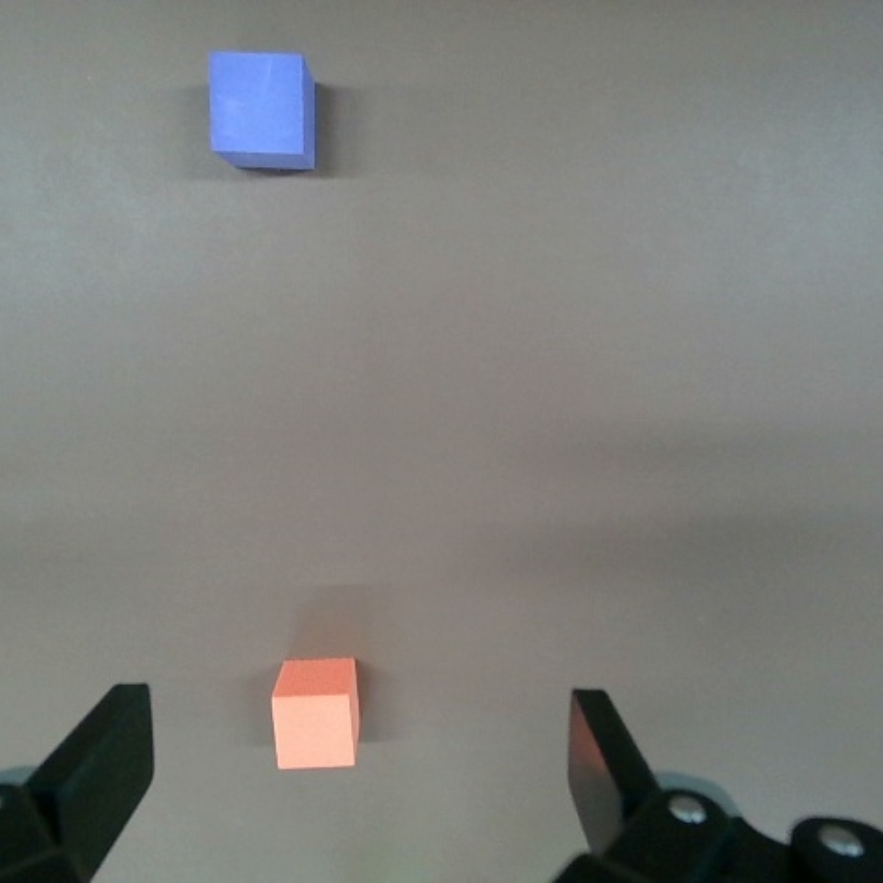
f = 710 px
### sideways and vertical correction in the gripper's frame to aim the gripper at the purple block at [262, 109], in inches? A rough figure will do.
3 inches to the left and 9 inches up.

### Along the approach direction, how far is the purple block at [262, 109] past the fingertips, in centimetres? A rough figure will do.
32 centimetres.

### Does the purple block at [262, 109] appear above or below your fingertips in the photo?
Above.

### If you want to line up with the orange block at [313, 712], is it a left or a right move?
Left.

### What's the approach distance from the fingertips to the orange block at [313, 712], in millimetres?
361 millimetres.

